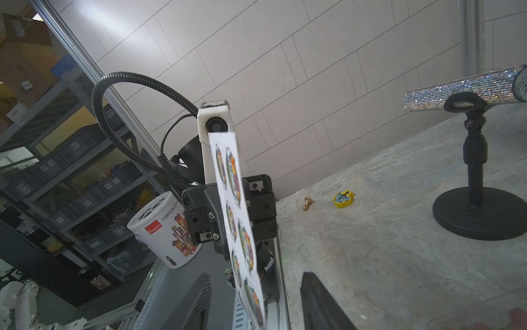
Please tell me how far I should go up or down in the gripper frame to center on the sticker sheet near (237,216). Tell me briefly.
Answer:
It's 0.029 meters up in the gripper's frame.
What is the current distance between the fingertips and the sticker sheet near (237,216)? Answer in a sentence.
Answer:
From the end effector fingertips to the sticker sheet near (237,216) it is 0.033 meters.
